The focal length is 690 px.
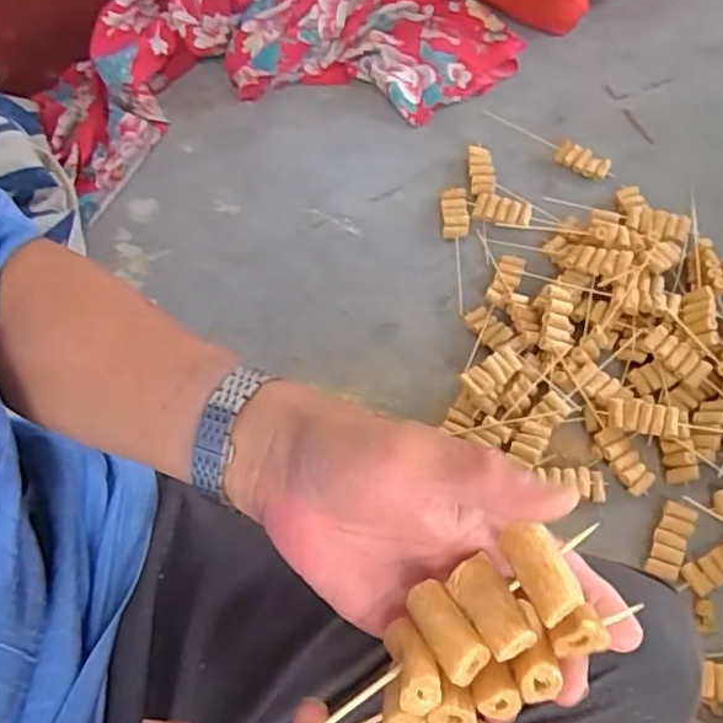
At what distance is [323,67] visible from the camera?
120.0 centimetres

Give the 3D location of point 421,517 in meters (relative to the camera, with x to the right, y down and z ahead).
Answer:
(0.023, 0.059, 0.259)

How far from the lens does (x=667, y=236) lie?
98.4 centimetres

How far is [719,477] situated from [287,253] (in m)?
0.66

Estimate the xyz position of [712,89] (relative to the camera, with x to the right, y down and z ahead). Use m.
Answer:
(0.588, -0.454, 1.159)

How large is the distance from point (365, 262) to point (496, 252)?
7.56 inches

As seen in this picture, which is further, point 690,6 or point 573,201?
point 690,6

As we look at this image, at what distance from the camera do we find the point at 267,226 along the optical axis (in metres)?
1.07

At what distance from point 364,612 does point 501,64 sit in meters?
1.14

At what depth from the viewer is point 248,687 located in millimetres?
369

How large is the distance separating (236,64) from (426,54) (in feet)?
1.01

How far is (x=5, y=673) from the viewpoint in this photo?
0.29m

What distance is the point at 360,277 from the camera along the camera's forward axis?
1.02m

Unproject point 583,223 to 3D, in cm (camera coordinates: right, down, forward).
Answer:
(32.5, -20.0, 100.9)

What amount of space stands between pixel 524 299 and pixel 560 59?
534 millimetres

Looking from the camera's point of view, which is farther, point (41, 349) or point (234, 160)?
point (234, 160)

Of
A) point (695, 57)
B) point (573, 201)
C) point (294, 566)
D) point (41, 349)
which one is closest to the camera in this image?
point (294, 566)

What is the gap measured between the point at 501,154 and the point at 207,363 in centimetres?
90.4

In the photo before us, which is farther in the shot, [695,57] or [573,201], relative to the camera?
[695,57]

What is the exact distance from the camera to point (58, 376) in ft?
1.13

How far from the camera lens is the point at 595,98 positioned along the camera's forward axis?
1.18 meters

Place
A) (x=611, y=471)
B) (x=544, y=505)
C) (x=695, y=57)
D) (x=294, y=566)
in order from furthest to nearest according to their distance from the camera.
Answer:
(x=695, y=57)
(x=611, y=471)
(x=294, y=566)
(x=544, y=505)

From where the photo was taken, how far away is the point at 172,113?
1175mm
